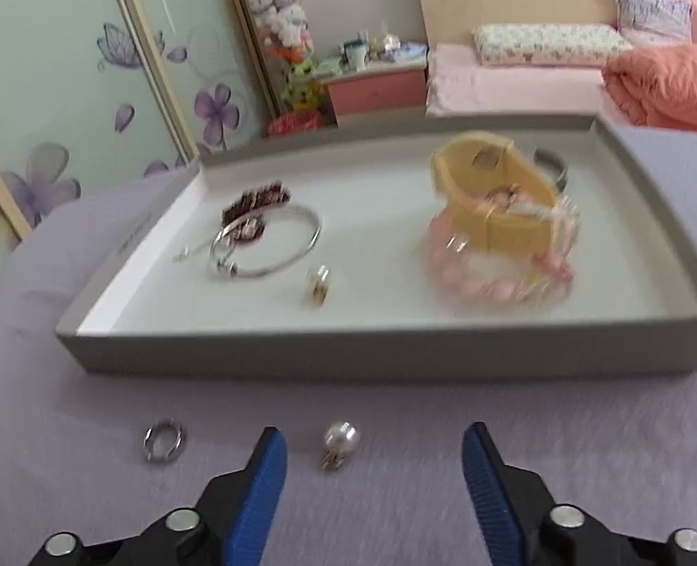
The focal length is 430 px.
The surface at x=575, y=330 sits 13 cm from the camera.
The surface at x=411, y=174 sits 29 cm from the camera.
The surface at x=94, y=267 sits 33 cm from the camera.
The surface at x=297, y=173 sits 34 cm from the camera.
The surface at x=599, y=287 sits 18 cm from the camera.
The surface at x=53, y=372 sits 24 cm from the camera.
